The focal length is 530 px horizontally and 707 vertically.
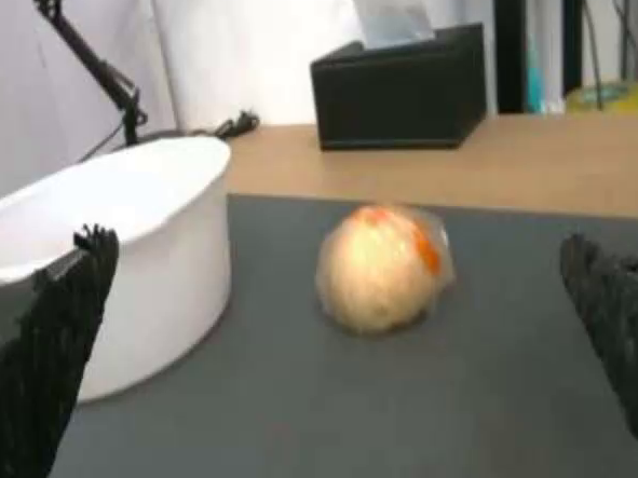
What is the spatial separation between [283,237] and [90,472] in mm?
266

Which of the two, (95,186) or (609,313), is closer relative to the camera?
(609,313)

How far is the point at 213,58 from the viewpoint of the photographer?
3.227 feet

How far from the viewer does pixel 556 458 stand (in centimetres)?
26.8

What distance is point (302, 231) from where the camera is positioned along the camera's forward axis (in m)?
0.540

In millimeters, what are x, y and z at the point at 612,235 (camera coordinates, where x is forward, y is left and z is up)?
(416, -226, 2)

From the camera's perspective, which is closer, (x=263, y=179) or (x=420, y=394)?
(x=420, y=394)

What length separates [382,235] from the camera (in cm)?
36.4

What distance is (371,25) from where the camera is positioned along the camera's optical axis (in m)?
0.690

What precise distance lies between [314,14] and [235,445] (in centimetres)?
64.1

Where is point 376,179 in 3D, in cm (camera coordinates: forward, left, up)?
(62.2, -6.6, 5.2)

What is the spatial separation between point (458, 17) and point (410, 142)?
1.008 ft

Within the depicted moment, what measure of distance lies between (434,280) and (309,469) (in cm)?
13.8

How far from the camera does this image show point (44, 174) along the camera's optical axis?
1.175m

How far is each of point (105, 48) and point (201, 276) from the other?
0.811 m

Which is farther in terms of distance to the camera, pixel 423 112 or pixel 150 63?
pixel 150 63

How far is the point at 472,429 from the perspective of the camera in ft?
0.962

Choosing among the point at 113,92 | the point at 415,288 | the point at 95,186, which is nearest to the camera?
the point at 415,288

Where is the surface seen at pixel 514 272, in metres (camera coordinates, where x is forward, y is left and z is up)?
(0.405, -0.147, -0.019)

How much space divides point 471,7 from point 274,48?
0.342 m

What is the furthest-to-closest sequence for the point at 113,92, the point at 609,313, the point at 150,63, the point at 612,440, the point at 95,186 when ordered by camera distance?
1. the point at 150,63
2. the point at 113,92
3. the point at 95,186
4. the point at 612,440
5. the point at 609,313

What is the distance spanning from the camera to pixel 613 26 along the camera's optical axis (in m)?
1.614

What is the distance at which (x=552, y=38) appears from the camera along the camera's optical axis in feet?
4.277
